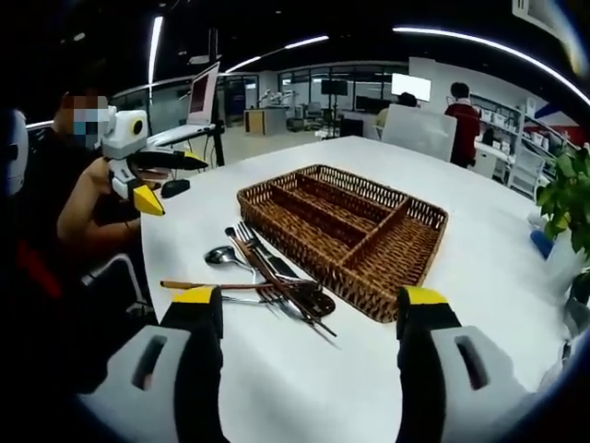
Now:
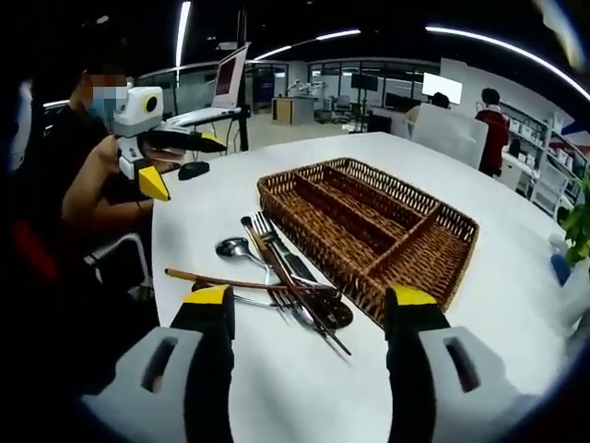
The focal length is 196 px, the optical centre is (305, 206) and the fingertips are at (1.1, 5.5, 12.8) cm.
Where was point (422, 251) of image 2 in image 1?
[395, 242]
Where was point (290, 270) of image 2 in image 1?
[274, 270]
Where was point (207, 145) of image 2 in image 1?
[190, 163]
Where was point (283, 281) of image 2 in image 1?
[269, 280]
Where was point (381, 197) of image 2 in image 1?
[351, 198]
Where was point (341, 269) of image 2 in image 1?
[319, 263]
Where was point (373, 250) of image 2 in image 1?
[348, 245]
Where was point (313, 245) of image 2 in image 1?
[292, 246]
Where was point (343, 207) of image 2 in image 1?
[316, 210]
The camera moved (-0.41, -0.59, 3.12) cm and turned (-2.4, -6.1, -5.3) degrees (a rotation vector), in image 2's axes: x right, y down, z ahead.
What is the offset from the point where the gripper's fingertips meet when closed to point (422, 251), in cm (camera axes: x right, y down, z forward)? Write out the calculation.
In image 1: (395, 242)
Lens distortion: too large to triangulate
Estimated depth ≈ 26.6 cm
Right of the camera ≈ 18.7 cm
Down from the camera ≈ 7.1 cm
From the fingertips = (right, down, depth) − fingertips = (18.7, 7.1, 26.6) − (1.1, 5.5, 12.8) = (17.6, 1.6, 13.8) cm
Would closing now pinch that exact spot? no
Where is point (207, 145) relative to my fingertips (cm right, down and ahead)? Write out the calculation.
In image 1: (190, 163)
Lens distortion: too large to triangulate
Estimated depth ≈ 27.2 cm
Right of the camera ≈ -15.5 cm
Down from the camera ≈ -9.8 cm
From the fingertips = (right, down, depth) − fingertips = (-15.5, -9.8, 27.2) − (1.1, 5.5, 12.8) = (-16.6, -15.3, 14.4) cm
Would closing now pinch that exact spot? no
